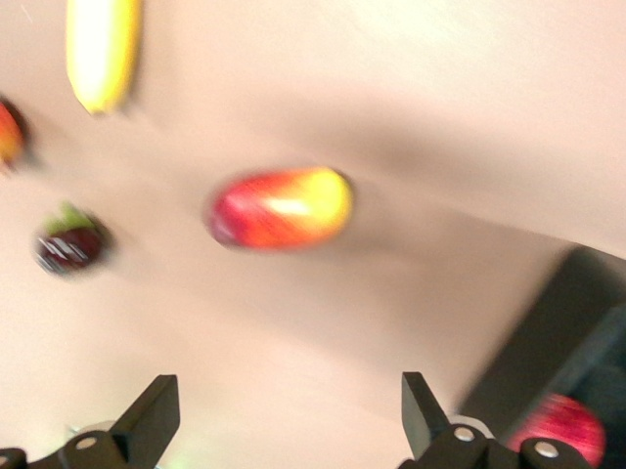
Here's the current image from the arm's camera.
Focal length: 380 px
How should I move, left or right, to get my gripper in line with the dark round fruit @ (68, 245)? Left
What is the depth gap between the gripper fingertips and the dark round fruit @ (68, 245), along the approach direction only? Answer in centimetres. 20.0 centimetres
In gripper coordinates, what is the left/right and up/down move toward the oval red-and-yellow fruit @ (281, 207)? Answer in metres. 0.016 metres left, 0.075 metres up
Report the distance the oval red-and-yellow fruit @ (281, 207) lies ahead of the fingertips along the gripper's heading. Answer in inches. 5.1 inches
